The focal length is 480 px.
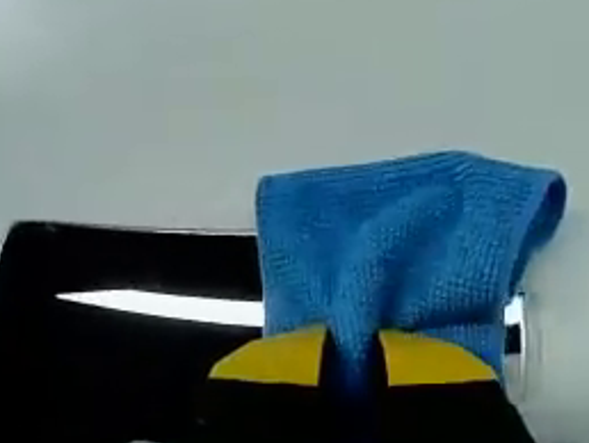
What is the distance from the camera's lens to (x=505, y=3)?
6.57 inches

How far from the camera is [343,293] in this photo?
113 mm

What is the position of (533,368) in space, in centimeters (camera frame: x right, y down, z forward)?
(6.8, 4.6, 12.5)

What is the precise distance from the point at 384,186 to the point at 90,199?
5.69 inches

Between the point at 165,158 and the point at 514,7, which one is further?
the point at 165,158

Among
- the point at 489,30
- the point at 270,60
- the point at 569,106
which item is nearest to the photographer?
the point at 569,106

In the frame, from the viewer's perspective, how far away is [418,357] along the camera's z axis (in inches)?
3.88

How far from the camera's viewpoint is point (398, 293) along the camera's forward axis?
11.3 centimetres

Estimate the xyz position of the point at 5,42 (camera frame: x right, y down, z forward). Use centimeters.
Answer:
(-22.5, -12.3, 30.2)

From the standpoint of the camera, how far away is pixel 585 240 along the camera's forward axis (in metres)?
0.131

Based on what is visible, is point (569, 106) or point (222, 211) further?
point (222, 211)

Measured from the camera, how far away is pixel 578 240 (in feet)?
0.432

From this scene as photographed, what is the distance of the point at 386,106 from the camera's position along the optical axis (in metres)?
0.171

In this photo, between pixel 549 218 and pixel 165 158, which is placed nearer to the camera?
pixel 549 218

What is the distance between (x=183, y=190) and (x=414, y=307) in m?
0.112

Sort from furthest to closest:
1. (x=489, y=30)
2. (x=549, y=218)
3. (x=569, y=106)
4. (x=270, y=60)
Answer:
(x=270, y=60), (x=489, y=30), (x=569, y=106), (x=549, y=218)

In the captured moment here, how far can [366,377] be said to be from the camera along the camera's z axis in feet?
0.348

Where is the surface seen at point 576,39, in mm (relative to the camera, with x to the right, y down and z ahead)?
(108, -65, 151)

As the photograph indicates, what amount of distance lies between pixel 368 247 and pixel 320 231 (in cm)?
1.6

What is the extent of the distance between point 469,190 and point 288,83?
0.336 ft

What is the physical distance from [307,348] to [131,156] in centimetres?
14.0

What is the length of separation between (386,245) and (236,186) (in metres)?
0.084

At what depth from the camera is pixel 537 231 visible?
0.118 m
